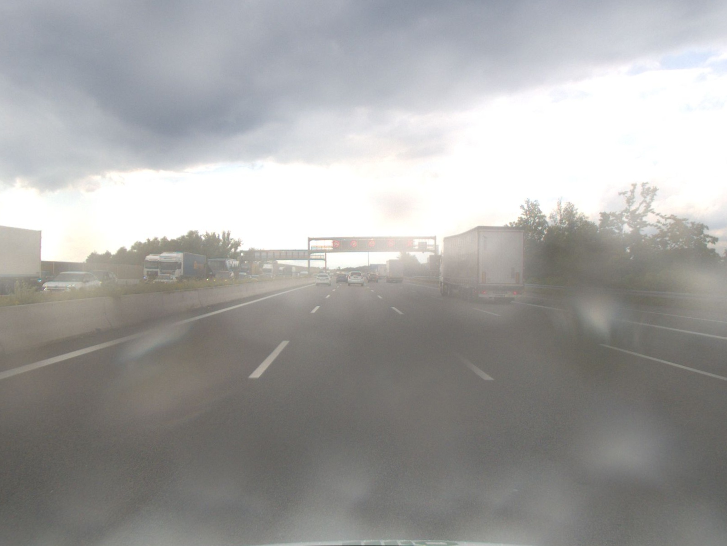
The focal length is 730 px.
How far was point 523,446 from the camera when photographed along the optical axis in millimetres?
6660

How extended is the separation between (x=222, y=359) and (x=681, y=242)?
57.3 metres

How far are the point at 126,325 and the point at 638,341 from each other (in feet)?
44.0

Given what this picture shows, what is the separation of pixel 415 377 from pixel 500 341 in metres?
6.51

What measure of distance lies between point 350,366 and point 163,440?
561cm

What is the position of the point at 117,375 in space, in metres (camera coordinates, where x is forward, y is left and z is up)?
(11.01, 3.68, -1.46)

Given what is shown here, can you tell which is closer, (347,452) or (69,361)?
(347,452)

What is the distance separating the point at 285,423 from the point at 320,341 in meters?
9.41

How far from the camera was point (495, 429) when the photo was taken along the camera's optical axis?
24.3 feet

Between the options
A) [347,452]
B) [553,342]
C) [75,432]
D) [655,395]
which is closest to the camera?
[347,452]

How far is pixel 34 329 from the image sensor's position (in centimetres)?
1467

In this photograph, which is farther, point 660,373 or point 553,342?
point 553,342

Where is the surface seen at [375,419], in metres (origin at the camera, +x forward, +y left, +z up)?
(7.84, -0.12, -1.49)

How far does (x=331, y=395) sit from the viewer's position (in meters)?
9.45

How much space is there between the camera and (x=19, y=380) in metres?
10.3

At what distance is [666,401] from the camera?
29.8ft

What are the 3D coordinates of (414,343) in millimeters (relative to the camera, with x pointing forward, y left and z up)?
(16558, -1153, -1514)

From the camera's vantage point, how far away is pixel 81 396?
30.2 feet

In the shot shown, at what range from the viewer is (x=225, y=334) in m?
18.7

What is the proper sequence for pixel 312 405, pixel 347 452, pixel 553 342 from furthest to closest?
pixel 553 342 > pixel 312 405 > pixel 347 452

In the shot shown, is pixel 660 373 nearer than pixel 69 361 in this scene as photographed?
Yes

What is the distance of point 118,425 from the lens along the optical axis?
7430 mm

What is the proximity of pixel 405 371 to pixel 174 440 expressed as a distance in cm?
552
